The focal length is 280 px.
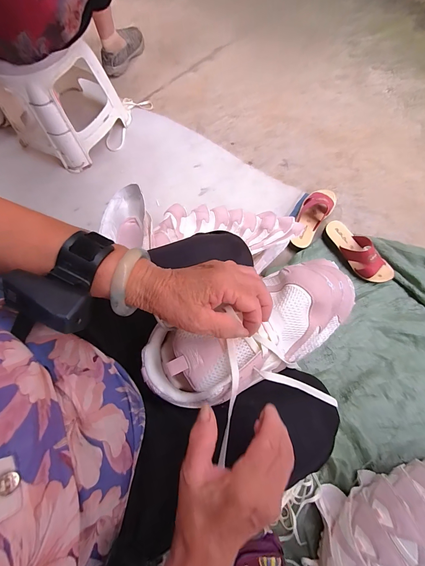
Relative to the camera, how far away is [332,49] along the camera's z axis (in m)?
1.079

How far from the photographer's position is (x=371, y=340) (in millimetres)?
770

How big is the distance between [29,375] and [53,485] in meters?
0.082

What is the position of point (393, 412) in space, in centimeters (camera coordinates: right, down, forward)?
(45.7, 32.7, 71.5)

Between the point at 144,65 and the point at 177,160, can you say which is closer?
the point at 177,160

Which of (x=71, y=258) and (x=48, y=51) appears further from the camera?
(x=48, y=51)

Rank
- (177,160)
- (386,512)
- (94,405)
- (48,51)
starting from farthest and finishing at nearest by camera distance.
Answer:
(177,160)
(48,51)
(386,512)
(94,405)

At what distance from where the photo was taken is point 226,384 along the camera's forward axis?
297mm

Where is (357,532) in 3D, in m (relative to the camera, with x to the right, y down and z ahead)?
(0.287, 0.494, 0.559)

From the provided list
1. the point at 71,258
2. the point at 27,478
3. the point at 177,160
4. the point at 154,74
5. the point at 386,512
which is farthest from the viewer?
the point at 154,74

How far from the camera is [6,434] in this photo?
188mm

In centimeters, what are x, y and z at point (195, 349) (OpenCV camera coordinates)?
(-1.9, 7.3, 31.1)

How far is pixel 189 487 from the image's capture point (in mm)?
226

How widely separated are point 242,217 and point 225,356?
0.493m

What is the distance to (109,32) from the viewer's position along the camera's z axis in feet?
3.136

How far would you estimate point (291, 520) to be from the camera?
0.630 metres

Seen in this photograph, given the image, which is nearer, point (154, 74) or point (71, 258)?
point (71, 258)

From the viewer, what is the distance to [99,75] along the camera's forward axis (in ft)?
2.565

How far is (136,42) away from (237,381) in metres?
1.277

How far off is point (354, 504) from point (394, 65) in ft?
4.735

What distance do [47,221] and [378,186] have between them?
97.4cm

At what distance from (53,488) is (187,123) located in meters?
1.031

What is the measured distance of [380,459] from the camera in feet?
2.227
